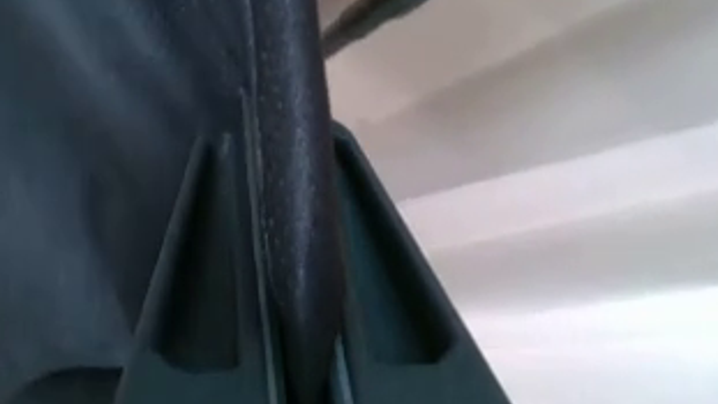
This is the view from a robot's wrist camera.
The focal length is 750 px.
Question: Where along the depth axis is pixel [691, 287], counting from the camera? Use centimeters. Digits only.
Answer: 80.2

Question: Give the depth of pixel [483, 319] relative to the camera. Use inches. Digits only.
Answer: 41.9

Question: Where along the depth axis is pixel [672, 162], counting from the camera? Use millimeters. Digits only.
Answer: 752

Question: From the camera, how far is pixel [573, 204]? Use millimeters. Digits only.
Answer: 861

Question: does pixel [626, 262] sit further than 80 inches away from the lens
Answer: no

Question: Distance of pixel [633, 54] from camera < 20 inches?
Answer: no

